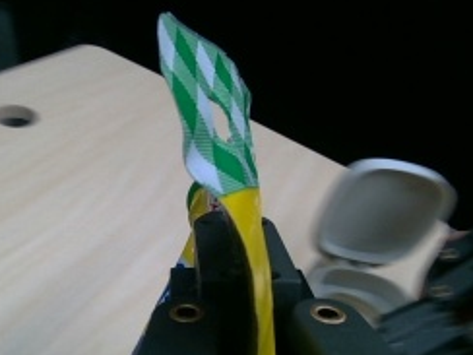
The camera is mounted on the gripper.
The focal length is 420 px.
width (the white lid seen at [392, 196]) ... 2.9 inches
